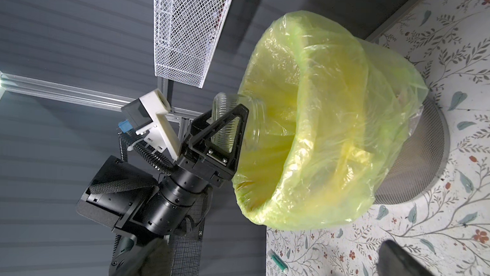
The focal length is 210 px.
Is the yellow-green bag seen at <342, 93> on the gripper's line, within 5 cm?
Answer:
No.
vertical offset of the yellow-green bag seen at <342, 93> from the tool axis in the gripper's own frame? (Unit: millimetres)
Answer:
It's 27 mm up.
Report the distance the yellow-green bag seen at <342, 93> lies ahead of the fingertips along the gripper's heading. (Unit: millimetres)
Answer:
130 mm from the fingertips.
